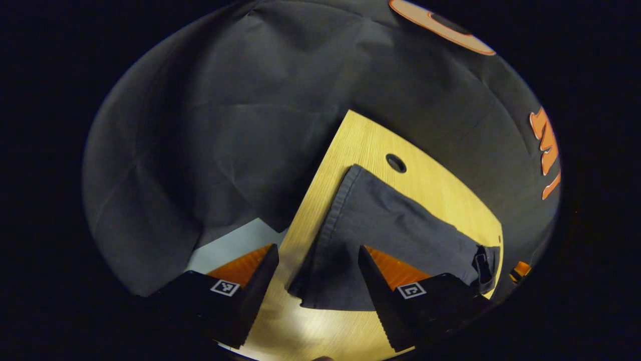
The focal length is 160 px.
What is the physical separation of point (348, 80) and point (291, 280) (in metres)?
0.47

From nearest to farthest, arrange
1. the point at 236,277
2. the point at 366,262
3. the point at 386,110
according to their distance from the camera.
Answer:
the point at 236,277 → the point at 366,262 → the point at 386,110

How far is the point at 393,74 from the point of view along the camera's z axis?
0.870ft

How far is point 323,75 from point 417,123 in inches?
11.60

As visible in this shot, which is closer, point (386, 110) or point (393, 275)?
point (393, 275)

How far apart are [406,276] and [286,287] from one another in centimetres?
12.3

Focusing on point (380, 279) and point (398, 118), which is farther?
point (398, 118)

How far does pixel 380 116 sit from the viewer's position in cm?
39.4

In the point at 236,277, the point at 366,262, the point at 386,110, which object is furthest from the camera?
the point at 386,110

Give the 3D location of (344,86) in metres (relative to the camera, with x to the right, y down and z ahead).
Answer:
(0.063, -0.296, 0.351)

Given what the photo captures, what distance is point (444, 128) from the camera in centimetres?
31.5

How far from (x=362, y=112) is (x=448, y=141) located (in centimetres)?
27.8

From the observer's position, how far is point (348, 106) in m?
0.41

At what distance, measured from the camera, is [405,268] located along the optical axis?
0.09 m

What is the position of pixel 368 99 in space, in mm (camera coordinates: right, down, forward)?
(129, -260, 359)

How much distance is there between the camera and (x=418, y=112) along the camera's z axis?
12.67 inches

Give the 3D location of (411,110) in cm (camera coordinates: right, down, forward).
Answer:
(23.8, -22.1, 32.8)

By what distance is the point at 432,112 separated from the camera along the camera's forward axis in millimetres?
299

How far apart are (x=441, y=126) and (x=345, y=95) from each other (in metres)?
0.29

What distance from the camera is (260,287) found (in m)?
0.08

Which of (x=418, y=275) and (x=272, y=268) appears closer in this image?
(x=418, y=275)

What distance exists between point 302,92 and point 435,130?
0.40 m

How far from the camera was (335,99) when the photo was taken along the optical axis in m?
0.40
